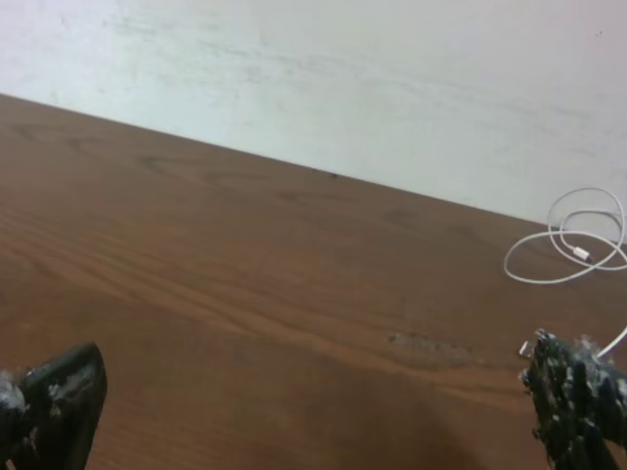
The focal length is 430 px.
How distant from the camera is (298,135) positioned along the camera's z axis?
612 mm

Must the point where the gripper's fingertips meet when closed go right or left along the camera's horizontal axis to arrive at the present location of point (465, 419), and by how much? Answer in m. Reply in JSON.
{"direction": "right", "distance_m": 0.108}

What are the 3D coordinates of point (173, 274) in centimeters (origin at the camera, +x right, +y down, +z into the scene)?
(-12.6, 3.6, 37.7)

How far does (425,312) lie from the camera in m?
0.391

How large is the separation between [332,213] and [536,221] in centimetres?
30.1

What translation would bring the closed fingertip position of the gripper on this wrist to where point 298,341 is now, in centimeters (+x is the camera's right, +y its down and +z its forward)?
(-1.1, 4.9, 24.0)

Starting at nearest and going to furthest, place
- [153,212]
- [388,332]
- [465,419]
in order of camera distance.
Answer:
1. [465,419]
2. [388,332]
3. [153,212]

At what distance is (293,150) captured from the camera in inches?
24.59

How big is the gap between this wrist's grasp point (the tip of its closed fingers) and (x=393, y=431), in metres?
0.216

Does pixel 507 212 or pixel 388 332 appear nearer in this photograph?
pixel 388 332

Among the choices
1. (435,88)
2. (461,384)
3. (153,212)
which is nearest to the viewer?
(461,384)

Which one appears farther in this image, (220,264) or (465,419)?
(220,264)

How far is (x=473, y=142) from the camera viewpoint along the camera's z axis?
0.566m

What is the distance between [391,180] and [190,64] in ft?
1.086

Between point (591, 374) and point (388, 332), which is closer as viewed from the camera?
point (591, 374)

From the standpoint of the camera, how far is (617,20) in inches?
18.52

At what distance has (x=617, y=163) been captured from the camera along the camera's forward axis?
540 mm

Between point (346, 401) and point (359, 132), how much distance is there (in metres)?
0.395

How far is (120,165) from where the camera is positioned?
54.2cm

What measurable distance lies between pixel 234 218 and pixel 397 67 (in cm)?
28.5

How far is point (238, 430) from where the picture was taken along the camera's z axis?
26.4 cm

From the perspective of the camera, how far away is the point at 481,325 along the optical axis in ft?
1.271

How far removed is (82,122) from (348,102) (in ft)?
1.327

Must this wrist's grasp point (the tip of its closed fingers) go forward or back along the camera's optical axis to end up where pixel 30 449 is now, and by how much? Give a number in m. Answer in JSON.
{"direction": "back", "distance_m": 0.024}

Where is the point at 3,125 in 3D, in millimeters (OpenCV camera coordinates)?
(-436, -153, 583)

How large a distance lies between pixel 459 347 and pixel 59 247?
366mm

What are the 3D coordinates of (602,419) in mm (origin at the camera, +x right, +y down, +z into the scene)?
(50, 32, 74)
